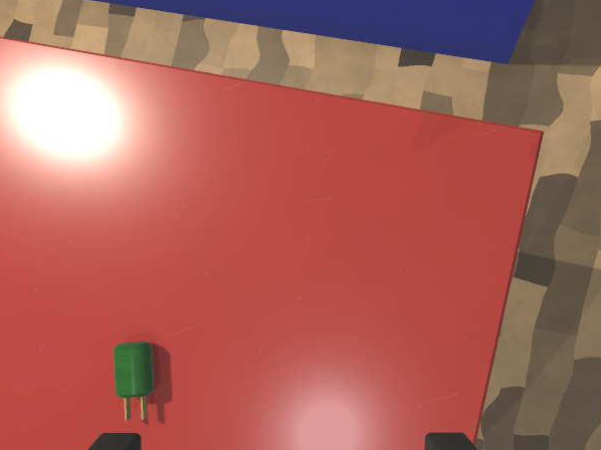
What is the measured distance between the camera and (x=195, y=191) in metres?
0.447

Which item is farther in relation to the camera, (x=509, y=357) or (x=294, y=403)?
(x=509, y=357)

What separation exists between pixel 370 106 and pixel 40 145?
25.8 centimetres

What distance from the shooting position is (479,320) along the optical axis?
1.319 feet

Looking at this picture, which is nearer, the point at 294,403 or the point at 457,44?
the point at 294,403

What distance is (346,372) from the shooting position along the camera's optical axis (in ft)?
1.372

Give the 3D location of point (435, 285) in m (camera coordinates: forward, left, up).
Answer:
(0.409, -0.091, -0.041)

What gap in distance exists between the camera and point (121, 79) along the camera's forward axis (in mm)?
465

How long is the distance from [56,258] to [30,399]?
109 mm

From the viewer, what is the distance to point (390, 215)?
41.8 cm

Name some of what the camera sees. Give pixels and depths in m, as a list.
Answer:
- charger (134, 374): 0.426 m

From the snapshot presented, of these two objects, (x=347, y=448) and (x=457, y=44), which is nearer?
(x=347, y=448)

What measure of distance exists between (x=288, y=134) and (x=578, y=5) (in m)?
0.892

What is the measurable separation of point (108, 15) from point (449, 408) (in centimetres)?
115.8

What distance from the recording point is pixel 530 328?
3.537ft

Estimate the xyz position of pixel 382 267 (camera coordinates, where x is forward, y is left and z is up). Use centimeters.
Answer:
(41.7, -5.6, -2.9)

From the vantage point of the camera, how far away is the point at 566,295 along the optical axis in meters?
1.069

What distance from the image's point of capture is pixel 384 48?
1158 mm
